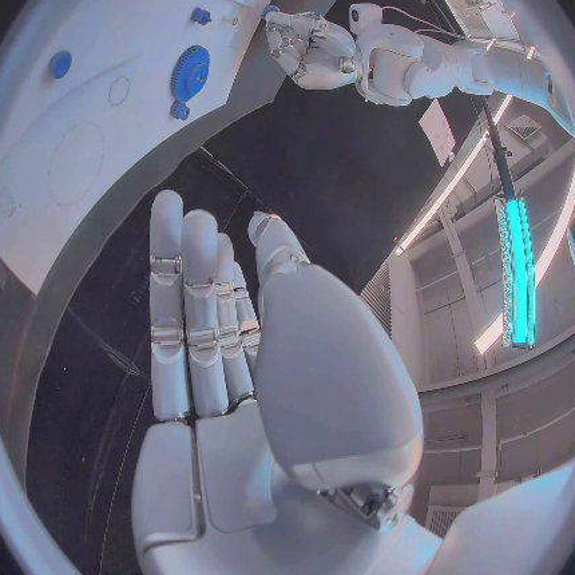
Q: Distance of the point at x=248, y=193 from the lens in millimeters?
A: 899
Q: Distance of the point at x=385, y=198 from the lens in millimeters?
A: 937
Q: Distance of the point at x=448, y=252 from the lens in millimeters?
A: 2212
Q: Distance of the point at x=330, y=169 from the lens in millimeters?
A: 875
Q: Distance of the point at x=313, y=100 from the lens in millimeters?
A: 724
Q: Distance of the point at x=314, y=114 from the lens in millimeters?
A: 754
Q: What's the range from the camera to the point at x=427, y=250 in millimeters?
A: 2582
